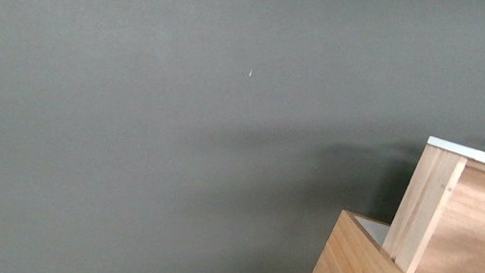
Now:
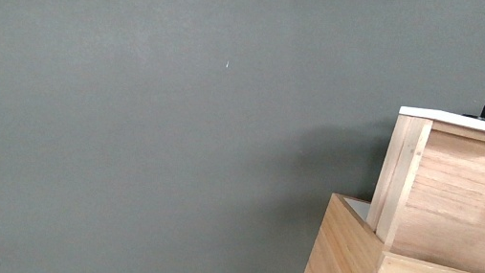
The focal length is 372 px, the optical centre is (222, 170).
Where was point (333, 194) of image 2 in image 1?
[343, 211]
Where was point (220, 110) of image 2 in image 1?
[238, 119]
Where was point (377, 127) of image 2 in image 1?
[394, 148]
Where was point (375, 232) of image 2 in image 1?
[394, 260]
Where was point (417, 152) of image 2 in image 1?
[448, 188]
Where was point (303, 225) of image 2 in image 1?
[310, 239]
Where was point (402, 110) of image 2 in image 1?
[431, 140]
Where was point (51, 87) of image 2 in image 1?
[59, 81]
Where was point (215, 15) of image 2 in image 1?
[243, 20]
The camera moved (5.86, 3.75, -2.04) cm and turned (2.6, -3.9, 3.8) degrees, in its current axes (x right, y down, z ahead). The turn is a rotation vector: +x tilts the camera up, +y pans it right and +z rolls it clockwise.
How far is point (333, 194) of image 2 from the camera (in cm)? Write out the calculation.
In image 1: (343, 211)
Lens distortion: small
Corrected for the turn = (343, 211) rotated by (-2.6, 3.9, -3.8) degrees = (376, 220)
Disparity in x = 376 − 333 = 43 px
Pixels from centre = 376 − 222 = 154 px
Depth = (focal length × move right − pixels from centre × move ahead) / disparity = (372 × 5.86 − 154 × (-2.04)) / 43 = (2179.92 − (-314.16)) / 43 = 2494.08 / 43 = 58.0 cm
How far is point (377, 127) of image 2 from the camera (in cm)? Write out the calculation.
In image 1: (394, 148)
Lens distortion: small
Corrected for the turn = (394, 148) rotated by (-2.6, 3.9, -3.8) degrees = (424, 152)
Disparity in x = 424 − 377 = 47 px
Pixels from centre = 424 − 222 = 202 px
Depth = (focal length × move right − pixels from centre × move ahead) / disparity = (372 × 5.86 − 202 × (-2.04)) / 47 = (2179.92 − (-412.08)) / 47 = 2592 / 47 = 55.1 cm
